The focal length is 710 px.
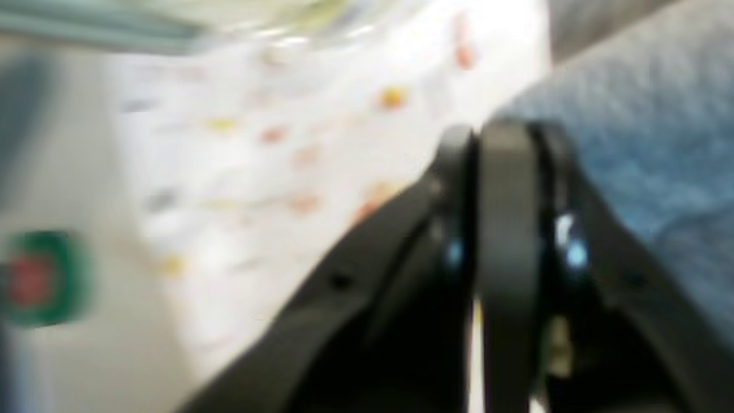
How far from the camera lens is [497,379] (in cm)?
9.7

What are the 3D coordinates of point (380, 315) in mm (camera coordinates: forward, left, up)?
(84, -2, -13)

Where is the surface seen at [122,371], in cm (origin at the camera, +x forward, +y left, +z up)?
(38.2, 11.9, -8.3)

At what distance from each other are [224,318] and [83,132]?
14.9cm

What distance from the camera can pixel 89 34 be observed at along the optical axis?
0.311 m

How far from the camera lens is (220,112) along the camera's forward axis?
0.317m

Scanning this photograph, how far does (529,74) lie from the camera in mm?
220

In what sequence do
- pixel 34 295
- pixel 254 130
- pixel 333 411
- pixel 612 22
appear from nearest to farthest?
pixel 333 411
pixel 612 22
pixel 254 130
pixel 34 295

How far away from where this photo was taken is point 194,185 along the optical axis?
1.068ft

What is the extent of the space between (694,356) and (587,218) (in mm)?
29

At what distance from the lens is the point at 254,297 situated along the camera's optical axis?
0.307 m

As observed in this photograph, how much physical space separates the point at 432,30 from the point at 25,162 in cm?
29.4

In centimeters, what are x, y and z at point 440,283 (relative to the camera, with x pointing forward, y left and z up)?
(9.3, -1.0, -1.0)

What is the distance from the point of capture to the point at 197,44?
0.327 meters

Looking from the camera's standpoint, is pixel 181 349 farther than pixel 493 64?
Yes

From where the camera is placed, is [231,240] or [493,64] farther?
[231,240]

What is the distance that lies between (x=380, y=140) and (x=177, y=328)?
0.445 feet

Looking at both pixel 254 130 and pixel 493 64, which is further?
pixel 254 130

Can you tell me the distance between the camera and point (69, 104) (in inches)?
16.24

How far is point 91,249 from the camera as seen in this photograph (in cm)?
39.8

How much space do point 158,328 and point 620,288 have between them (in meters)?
0.311

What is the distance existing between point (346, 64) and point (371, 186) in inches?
1.85

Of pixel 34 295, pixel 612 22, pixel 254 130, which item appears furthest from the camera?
pixel 34 295
